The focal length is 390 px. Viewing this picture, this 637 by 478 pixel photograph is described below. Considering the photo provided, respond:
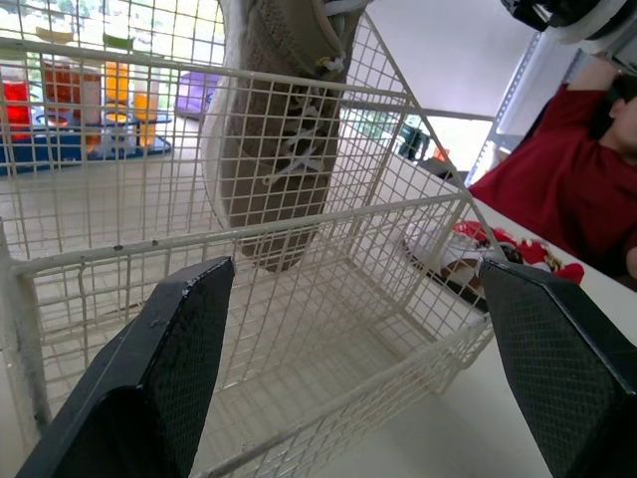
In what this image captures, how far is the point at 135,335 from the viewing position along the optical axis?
0.064m

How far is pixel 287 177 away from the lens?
10.73 inches

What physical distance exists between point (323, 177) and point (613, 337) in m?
0.240

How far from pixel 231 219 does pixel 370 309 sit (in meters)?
0.159

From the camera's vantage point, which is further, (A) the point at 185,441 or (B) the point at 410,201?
(B) the point at 410,201

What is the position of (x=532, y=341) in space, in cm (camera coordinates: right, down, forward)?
(4.1, 2.0, 7.6)

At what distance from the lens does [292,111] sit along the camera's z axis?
0.246 metres

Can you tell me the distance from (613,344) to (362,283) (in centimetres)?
32.9

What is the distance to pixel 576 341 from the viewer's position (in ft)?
0.212

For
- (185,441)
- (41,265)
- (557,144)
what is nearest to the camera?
(185,441)

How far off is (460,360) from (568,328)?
0.784 feet

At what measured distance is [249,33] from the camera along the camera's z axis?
21.5 cm

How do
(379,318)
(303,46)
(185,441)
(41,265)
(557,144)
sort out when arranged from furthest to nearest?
(557,144) > (379,318) > (303,46) > (41,265) > (185,441)

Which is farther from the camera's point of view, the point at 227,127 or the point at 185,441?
the point at 227,127

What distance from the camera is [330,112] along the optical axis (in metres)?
0.259

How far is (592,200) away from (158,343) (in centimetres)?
113.1

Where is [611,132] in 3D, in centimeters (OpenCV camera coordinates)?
(79.4, -28.9, 106.6)

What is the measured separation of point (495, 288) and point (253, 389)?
20.6 centimetres

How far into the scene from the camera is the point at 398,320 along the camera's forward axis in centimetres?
36.4

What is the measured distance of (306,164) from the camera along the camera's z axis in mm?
272

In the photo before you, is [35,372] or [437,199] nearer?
[35,372]

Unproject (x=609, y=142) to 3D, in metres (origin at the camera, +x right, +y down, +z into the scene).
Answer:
(0.789, -0.262, 1.066)

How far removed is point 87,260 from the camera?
4.53 inches
